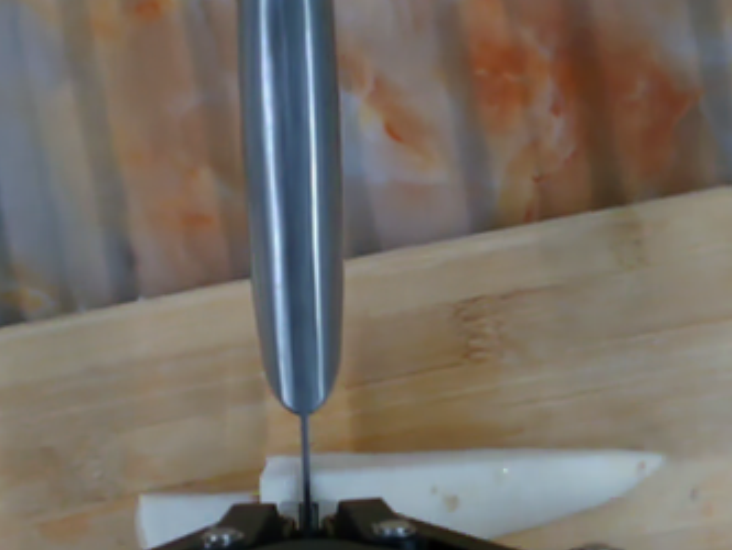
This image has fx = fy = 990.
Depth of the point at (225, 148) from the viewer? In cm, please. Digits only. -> 33.4
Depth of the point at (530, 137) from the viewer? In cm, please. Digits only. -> 33.4
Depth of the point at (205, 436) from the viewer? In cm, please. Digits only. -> 31.7
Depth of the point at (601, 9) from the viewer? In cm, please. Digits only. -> 33.2
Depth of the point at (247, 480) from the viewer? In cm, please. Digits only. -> 31.7
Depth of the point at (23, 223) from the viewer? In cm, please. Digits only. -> 33.5
